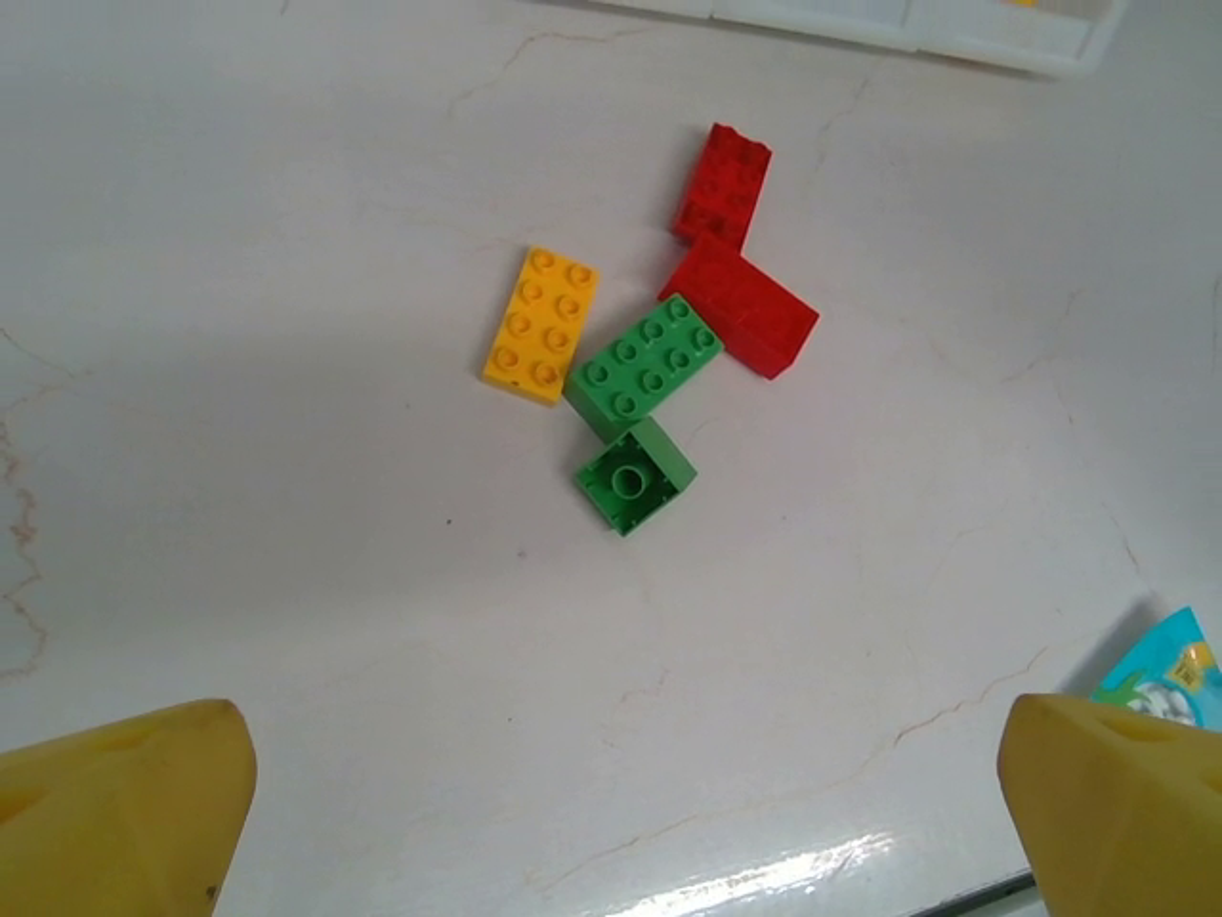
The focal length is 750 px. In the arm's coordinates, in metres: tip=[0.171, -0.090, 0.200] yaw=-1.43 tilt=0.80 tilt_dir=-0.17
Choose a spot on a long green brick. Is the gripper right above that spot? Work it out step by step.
Long green brick: pixel (648, 369)
Where the gripper would land: (462, 709)
Gap right in the image ≈ 0.065 m
Gap up in the image ≈ 0.130 m
Image right, in the arm's axes = (cos(yaw), sin(yaw)) = (cos(-1.43), sin(-1.43)) = (0.140, -0.990)
Image up, in the arm's axes = (-sin(yaw), cos(yaw)) = (0.990, 0.140)
Move = gap right · image right + gap up · image up = 0.065 · (0.140, -0.990) + 0.130 · (0.990, 0.140) = (0.138, -0.046) m
Goal = tip + move = (0.171, -0.090) + (0.138, -0.046) = (0.309, -0.136) m
Distance to move = √(0.138² + (-0.046)²) = 0.145 m
Lined up (within 0.02 m)? 0.145 ≥ 0.02, so no
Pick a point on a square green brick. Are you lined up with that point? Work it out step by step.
Square green brick: pixel (634, 476)
Where the gripper would land: (462, 709)
Gap right in the image ≈ 0.061 m
Gap up in the image ≈ 0.086 m
Image right, in the arm's axes = (cos(yaw), sin(yaw)) = (cos(-1.43), sin(-1.43)) = (0.140, -0.990)
Image up, in the arm's axes = (-sin(yaw), cos(yaw)) = (0.990, 0.140)
Move = gap right · image right + gap up · image up = 0.061 · (0.140, -0.990) + 0.086 · (0.990, 0.140) = (0.094, -0.048) m
Goal = tip + move = (0.171, -0.090) + (0.094, -0.048) = (0.265, -0.138) m
Distance to move = √(0.094² + (-0.048)²) = 0.106 m
Lined up (within 0.02 m)? 0.106 ≥ 0.02, so no
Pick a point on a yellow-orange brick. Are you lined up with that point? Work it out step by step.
Yellow-orange brick: pixel (539, 318)
Where the gripper would land: (462, 709)
Gap right in the image ≈ 0.021 m
Gap up in the image ≈ 0.151 m
Image right, in the arm's axes = (cos(yaw), sin(yaw)) = (cos(-1.43), sin(-1.43)) = (0.140, -0.990)
Image up, in the arm's axes = (-sin(yaw), cos(yaw)) = (0.990, 0.140)
Move = gap right · image right + gap up · image up = 0.021 · (0.140, -0.990) + 0.151 · (0.990, 0.140) = (0.152, 0.000) m
Goal = tip + move = (0.171, -0.090) + (0.152, 0.000) = (0.323, -0.090) m
Distance to move = √(0.152² + 0.000²) = 0.152 m
Lined up (within 0.02 m)? 0.152 ≥ 0.02, so no
